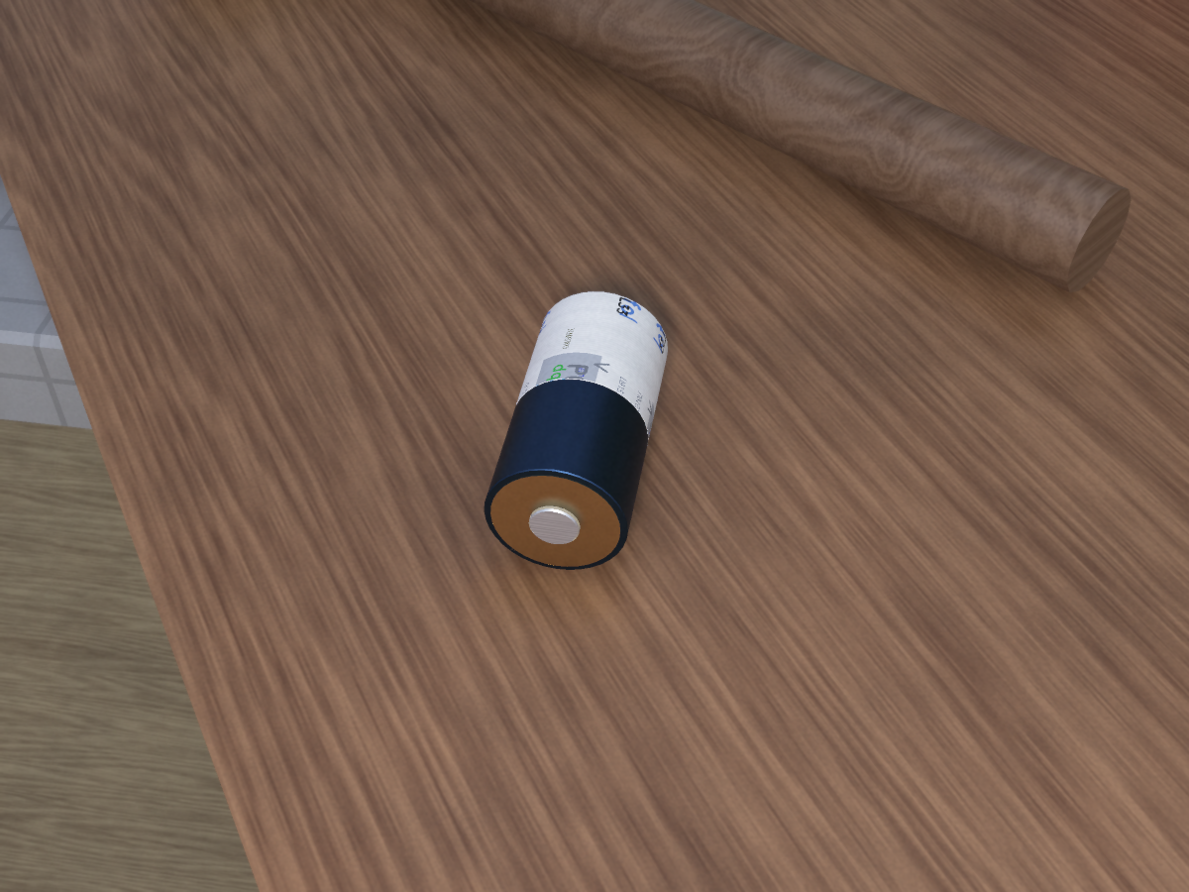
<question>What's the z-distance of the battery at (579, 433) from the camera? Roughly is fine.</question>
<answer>Close to 246mm.</answer>
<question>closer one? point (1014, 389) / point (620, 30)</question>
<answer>That would be point (1014, 389).</answer>
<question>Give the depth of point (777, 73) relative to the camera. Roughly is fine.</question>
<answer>Roughly 338mm.</answer>
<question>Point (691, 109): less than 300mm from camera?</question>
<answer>Nope.</answer>
